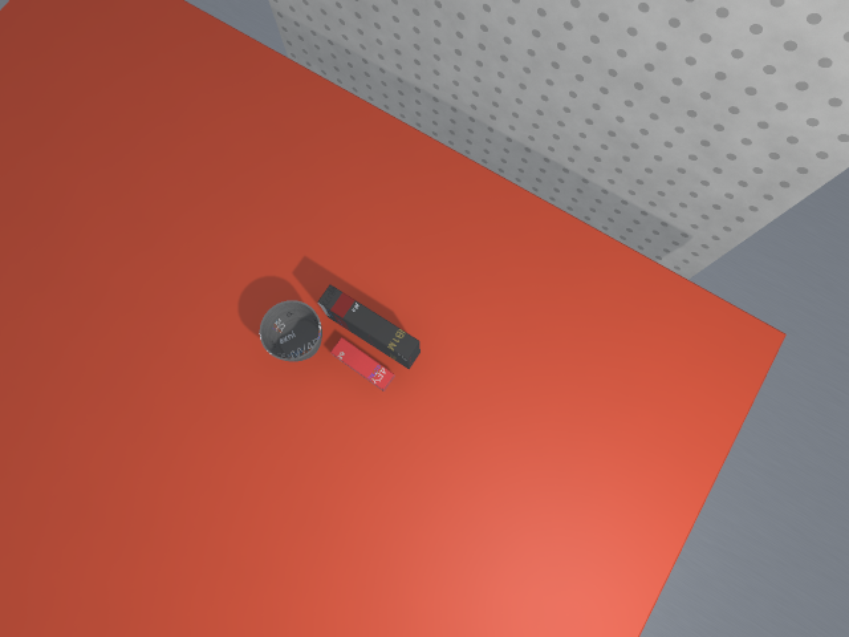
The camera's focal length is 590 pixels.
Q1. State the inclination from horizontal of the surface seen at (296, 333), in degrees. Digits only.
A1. 0

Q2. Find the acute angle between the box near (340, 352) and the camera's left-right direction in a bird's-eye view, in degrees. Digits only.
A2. 35

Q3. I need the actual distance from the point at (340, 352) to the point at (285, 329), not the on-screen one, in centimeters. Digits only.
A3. 6

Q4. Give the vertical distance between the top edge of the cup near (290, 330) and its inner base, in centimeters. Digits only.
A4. 4

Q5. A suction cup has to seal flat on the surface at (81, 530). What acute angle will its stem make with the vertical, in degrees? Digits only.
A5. 0

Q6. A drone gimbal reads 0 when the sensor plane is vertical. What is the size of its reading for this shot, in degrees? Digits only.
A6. 76

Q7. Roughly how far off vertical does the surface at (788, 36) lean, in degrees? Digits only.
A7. 0

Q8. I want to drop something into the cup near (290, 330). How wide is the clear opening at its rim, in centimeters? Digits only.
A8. 5

